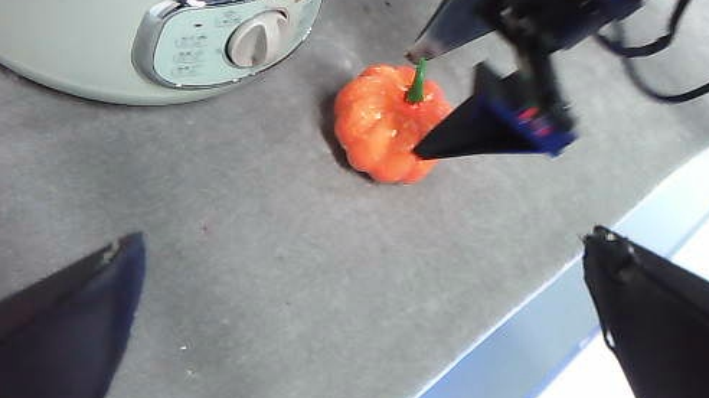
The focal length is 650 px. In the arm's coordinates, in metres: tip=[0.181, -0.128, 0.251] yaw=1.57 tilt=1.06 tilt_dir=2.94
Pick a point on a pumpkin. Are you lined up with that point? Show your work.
Pumpkin: at (389, 123)
Spot straight below the gripper: below the image
Error right in the image ≈ 0.088 m
Error up in the image ≈ 0.201 m
Image right, in the arm's axes = (cos(yaw), sin(yaw)) = (cos(1.57), sin(1.57)) = (0.001, 1.000)
Image up, in the arm's axes = (-sin(yaw), cos(yaw)) = (-1.000, 0.001)
Move = error right · image right + error up · image up = 0.088 · (0.001, 1.000) + 0.201 · (-1.000, 0.001) = (-0.201, 0.088) m
New position = tip + move = (0.181, -0.128) + (-0.201, 0.088) = (-0.020, -0.040) m
Distance to move = √((-0.201)² + 0.088²) = 0.219 m
Lined up (within 0.02 m)? 0.219 ≥ 0.02, so no
